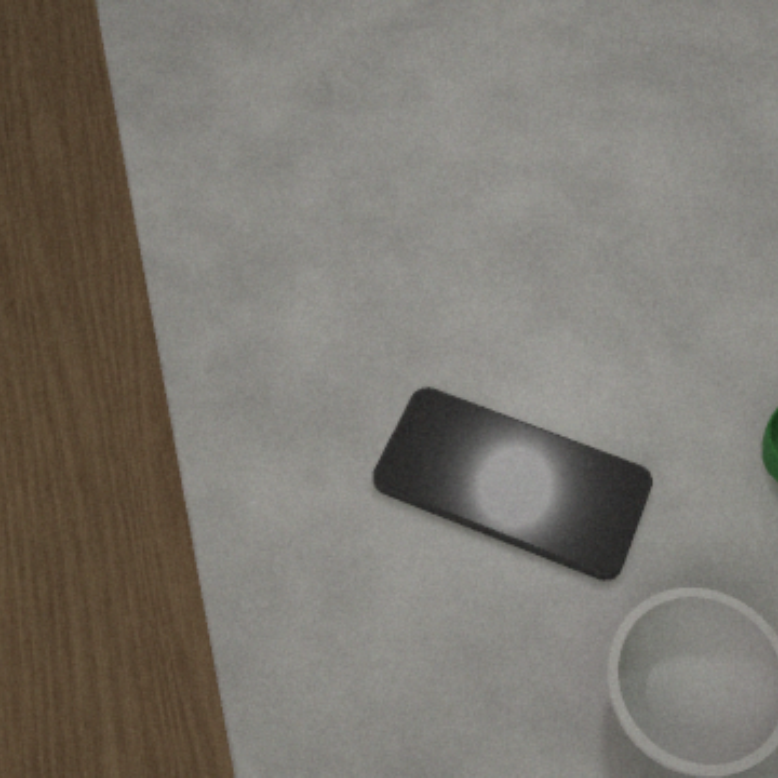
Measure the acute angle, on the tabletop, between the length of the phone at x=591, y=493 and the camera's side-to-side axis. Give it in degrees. 25
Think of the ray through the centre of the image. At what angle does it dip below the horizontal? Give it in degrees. 60
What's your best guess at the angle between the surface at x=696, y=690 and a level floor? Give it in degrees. 0
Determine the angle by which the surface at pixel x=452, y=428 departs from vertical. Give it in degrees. 90
